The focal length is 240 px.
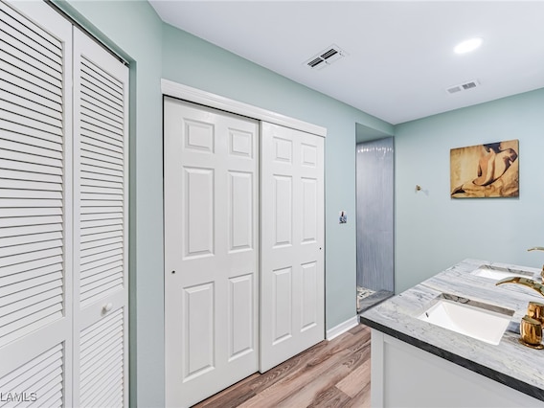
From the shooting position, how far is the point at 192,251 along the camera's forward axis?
162 centimetres

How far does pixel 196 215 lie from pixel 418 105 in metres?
2.72

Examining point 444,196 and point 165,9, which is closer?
point 165,9

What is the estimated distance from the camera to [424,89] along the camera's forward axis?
2.32 m

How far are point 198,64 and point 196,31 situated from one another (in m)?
0.19

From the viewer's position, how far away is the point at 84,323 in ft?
3.20

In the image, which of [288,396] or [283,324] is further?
[283,324]

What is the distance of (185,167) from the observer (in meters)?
1.57

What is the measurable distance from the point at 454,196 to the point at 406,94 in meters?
1.36

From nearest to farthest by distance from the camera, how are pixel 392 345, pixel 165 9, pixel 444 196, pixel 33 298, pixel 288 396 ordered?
pixel 33 298 < pixel 392 345 < pixel 165 9 < pixel 288 396 < pixel 444 196

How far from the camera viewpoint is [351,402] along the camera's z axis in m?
1.67

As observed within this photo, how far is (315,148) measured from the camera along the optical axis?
2.34 metres

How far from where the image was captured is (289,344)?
6.96 feet

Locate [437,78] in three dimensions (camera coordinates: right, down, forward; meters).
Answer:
(1.47, -1.12, 2.09)

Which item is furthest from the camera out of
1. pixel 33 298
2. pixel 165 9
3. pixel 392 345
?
pixel 165 9

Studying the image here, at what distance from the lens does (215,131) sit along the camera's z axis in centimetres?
169

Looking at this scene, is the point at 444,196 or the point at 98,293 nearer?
the point at 98,293

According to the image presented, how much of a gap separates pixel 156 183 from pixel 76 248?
0.52 meters

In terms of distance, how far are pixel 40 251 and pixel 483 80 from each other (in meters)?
3.24

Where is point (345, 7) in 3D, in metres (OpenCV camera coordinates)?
(0.41, -1.10, 1.33)

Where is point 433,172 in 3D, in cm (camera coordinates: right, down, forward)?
(205, -39, 300)

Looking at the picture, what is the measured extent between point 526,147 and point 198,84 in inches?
122

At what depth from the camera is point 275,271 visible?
204 centimetres
